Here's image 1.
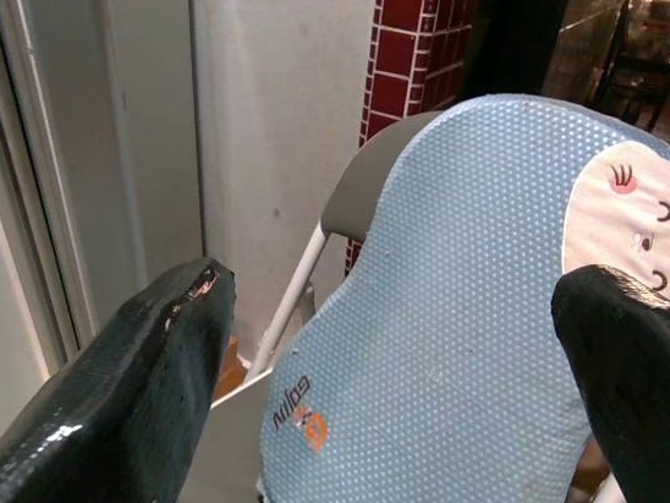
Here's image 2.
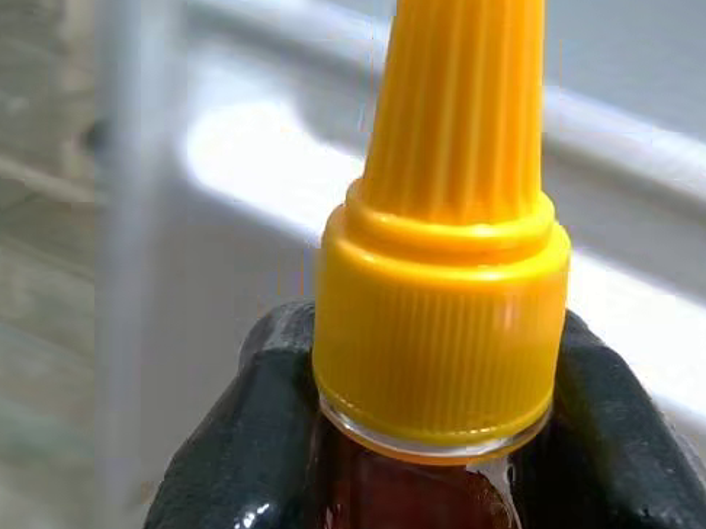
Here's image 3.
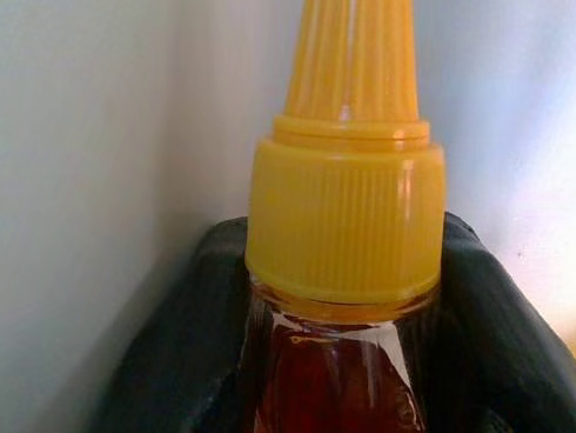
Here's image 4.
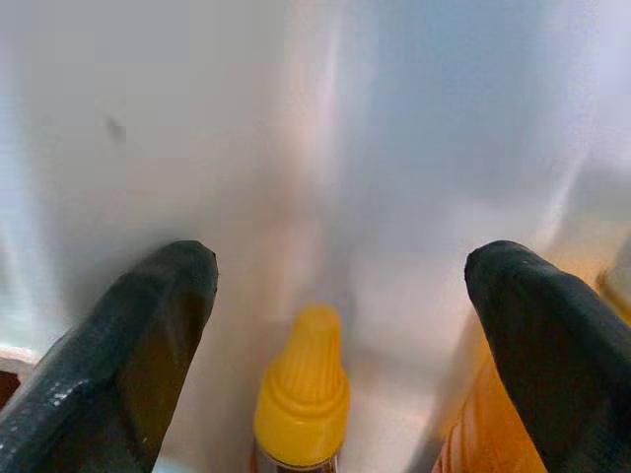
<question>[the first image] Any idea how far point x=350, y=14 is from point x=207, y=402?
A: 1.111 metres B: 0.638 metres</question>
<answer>B</answer>
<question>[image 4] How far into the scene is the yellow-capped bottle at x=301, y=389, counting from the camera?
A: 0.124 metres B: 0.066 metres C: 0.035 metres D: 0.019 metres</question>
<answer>A</answer>
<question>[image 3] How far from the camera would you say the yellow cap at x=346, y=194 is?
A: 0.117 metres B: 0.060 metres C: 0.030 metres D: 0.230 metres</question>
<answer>B</answer>
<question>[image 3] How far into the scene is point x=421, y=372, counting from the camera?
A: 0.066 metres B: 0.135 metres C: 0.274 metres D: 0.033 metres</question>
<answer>A</answer>
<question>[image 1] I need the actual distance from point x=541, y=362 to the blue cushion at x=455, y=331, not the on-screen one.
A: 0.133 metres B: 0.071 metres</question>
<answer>B</answer>
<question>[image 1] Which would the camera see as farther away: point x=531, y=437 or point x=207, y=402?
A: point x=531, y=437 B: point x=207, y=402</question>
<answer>A</answer>
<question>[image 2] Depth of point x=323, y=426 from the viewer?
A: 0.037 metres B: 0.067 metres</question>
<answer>B</answer>
